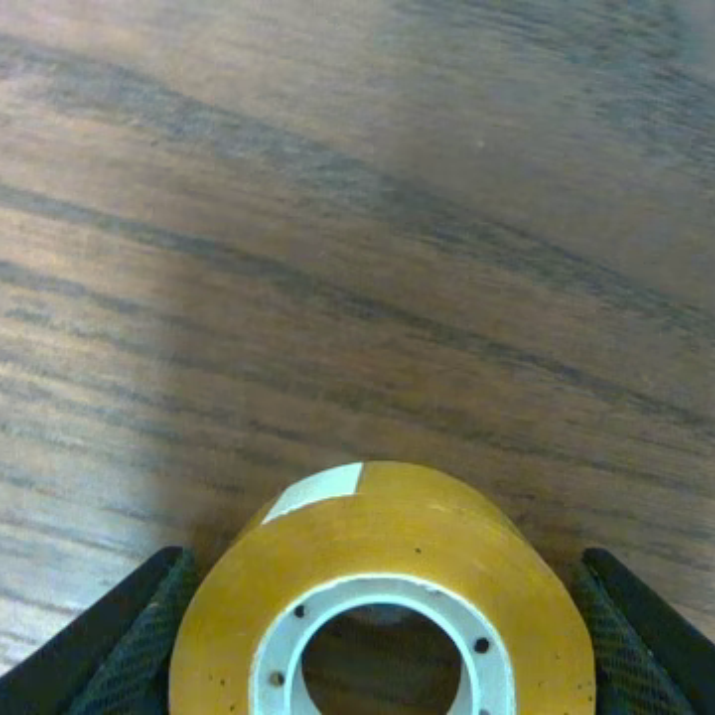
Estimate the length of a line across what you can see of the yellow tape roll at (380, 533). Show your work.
Physical span: about 4.3 cm
Edges: (199, 588), (563, 588)
Apparent span = 563 - 199 = 364 px
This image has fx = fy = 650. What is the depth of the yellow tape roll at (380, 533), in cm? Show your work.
Distance = focal length * physical span / apparent span = 650 * 4.3 / 364 = 7.7 cm
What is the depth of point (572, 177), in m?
0.097
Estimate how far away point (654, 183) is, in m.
0.097
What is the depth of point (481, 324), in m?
0.098
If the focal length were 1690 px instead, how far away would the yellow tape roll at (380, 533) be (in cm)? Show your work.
Distance = focal length * physical span / apparent span = 1690 * 4.3 / 364 = 20.0 cm
